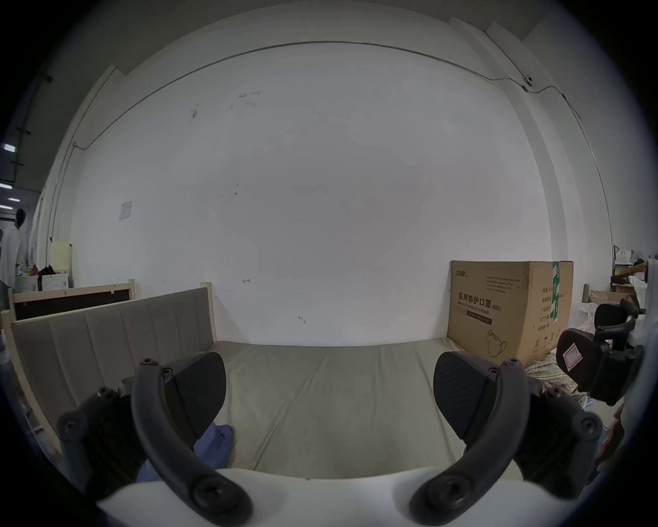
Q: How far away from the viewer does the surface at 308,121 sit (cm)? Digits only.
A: 107.5
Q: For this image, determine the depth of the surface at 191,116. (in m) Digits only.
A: 1.086
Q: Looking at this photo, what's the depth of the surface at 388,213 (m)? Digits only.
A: 1.078
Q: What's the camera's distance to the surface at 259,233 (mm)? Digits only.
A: 1086
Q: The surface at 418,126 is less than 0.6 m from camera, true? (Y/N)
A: N
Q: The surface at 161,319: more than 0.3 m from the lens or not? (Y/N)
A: Y
